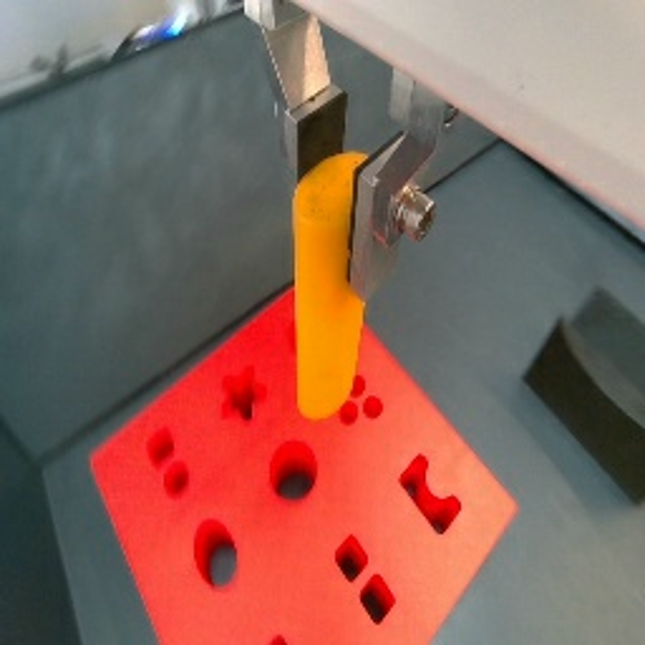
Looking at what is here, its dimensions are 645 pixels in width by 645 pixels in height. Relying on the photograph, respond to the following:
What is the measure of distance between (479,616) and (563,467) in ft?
0.425

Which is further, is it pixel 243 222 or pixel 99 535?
pixel 243 222

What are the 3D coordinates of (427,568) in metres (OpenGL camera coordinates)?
(0.076, -0.123, -0.265)

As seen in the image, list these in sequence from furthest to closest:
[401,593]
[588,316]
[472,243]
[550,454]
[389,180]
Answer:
[472,243], [588,316], [550,454], [401,593], [389,180]

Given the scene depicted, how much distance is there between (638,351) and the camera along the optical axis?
374mm

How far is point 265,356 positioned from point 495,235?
31.3 cm

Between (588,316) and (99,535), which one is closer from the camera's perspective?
(99,535)

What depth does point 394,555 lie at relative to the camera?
0.884 ft

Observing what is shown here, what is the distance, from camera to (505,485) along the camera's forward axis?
34.1 centimetres

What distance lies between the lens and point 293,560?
0.269 meters

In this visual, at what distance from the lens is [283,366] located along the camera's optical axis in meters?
0.339

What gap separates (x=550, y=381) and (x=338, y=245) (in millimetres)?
318

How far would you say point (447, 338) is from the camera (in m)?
0.411

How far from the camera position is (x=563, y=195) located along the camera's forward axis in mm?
512

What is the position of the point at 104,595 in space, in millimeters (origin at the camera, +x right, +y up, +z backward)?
(-164, -159, -305)

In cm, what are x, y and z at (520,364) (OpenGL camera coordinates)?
(20.8, -2.9, -39.7)

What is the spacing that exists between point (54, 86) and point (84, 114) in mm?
27

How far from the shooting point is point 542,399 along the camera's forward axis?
37.6cm

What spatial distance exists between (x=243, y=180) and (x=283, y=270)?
8.4cm

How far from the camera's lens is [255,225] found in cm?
42.1

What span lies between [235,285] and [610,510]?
0.376 metres

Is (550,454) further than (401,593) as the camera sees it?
Yes

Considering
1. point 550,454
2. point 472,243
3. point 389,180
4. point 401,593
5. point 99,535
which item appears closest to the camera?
point 389,180
